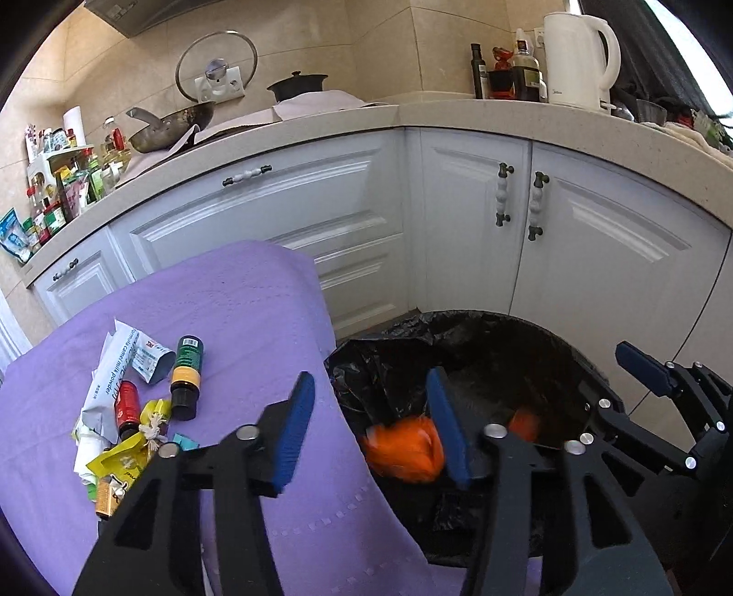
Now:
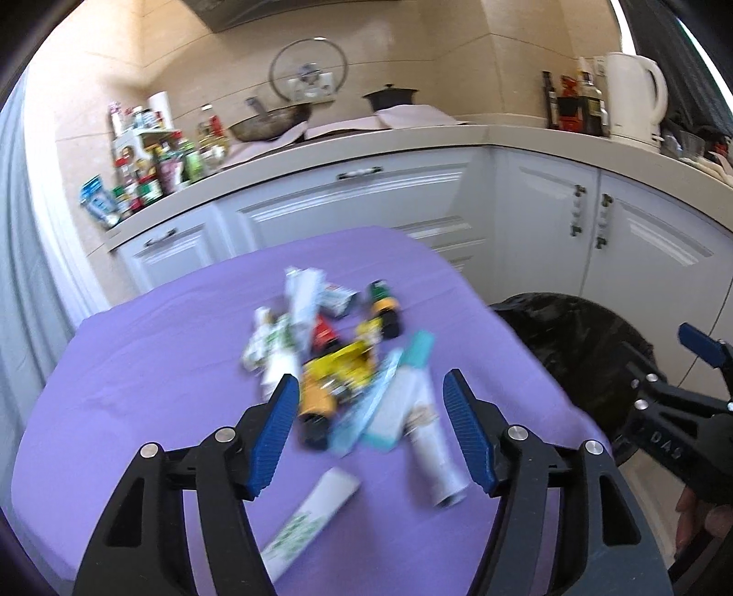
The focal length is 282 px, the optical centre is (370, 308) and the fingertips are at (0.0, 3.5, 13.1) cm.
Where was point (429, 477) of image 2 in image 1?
out of view
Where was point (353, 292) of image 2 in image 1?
[164, 351]
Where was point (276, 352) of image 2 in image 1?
[83, 436]
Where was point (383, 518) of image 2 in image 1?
out of view
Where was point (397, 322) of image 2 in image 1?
[196, 396]
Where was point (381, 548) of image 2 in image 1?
out of view
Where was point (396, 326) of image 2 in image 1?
[191, 404]
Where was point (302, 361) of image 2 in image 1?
[103, 447]
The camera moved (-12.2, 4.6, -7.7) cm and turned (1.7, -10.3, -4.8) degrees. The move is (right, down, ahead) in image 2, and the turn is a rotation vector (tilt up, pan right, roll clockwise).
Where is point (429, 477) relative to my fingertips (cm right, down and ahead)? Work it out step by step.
Same point in image 1: out of view, so can't triangulate
Depth ≈ 13.8 cm
Right of the camera ≈ 3.4 cm
Down from the camera ≈ 9.7 cm
Offset = (right, down, depth) - fingertips = (3.4, 9.7, 13.8) - (0.0, 3.5, 13.1) = (3.4, 6.2, 0.7) cm
Between the fingers? no
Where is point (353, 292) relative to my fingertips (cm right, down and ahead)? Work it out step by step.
Same point in image 1: (164, 351)
Lens distortion: too large to triangulate
Depth ≈ 30.0 cm
Right of the camera = (x - centre x) * depth / focal length = (353 - 370) * 30.0 / 282 = -1.8 cm
Down from the camera = (y - centre y) * depth / focal length = (292 - 308) * 30.0 / 282 = -1.7 cm
Offset = (right, down, depth) - fingertips = (-1.8, -1.7, 30.0) - (0.0, 3.5, 13.1) = (-1.8, -5.2, 16.9) cm
Between the fingers? no
